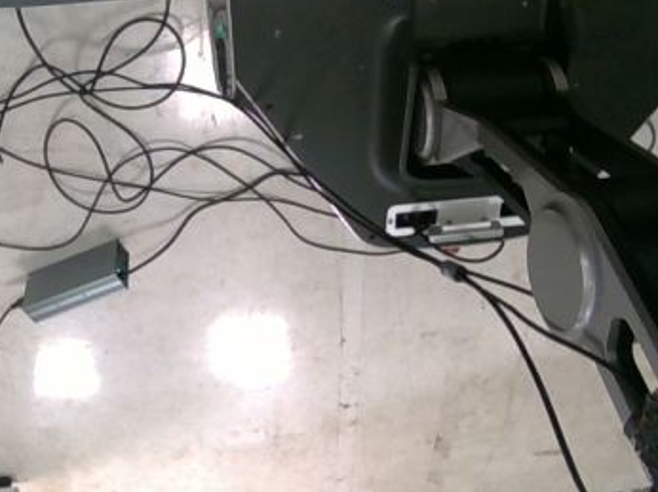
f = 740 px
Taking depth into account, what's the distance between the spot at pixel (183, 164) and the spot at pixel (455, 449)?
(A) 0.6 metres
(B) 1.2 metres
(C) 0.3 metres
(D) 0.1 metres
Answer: (B)
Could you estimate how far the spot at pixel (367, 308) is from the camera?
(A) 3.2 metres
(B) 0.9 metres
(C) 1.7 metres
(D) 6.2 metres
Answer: (C)
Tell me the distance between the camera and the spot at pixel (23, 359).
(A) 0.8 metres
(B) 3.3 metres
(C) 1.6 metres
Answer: (C)
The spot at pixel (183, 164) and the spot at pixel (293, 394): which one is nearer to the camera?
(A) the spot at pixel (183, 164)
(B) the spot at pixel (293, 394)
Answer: (A)
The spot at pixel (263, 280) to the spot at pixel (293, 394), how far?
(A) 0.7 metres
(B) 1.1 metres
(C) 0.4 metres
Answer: (C)
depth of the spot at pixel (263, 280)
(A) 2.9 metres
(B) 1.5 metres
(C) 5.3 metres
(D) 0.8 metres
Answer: (B)
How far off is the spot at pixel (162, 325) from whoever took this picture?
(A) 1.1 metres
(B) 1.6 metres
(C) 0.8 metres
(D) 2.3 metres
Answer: (B)
